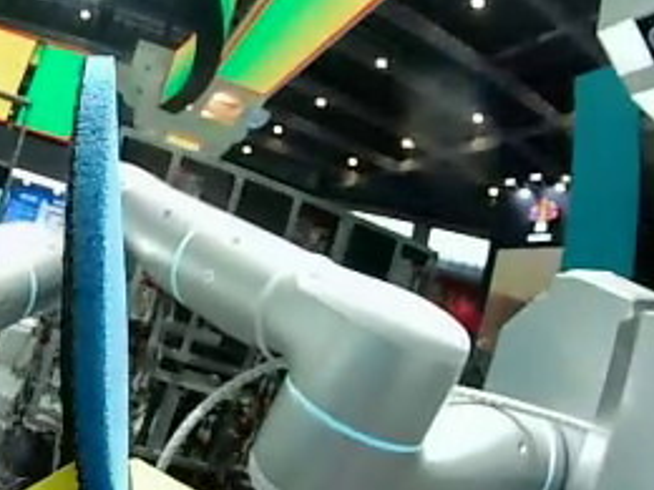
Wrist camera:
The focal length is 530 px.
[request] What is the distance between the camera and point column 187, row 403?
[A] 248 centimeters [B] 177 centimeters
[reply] A
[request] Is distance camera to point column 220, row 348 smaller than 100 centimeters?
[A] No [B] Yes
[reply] A
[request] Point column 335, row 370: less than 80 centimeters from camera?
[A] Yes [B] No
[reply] A
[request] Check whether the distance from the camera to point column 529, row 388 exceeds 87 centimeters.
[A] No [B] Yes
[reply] A
